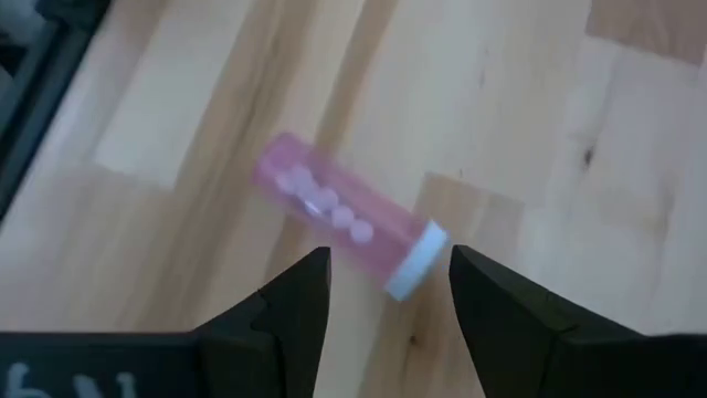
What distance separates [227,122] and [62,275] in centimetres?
8.0

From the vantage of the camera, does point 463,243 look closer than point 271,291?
No

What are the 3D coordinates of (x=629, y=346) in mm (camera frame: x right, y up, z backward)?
(34, -18, -45)

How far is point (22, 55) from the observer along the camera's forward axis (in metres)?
0.139

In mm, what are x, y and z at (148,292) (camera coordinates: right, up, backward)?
(-74, -32, -126)

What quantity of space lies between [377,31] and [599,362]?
13.0 cm

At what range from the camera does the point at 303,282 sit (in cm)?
7.8

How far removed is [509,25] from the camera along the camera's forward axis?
14.1cm

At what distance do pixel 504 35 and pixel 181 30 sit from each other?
0.419 feet

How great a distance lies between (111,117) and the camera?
13.6 centimetres

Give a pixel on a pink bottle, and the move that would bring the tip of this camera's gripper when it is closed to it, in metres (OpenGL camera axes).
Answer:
(347, 229), offset (-0.014, 0.009, -0.009)

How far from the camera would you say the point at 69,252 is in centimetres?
12.8

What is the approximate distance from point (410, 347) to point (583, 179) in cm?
8.7

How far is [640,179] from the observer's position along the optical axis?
131 mm

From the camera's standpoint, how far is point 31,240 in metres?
0.129

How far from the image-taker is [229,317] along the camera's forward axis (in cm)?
6.3
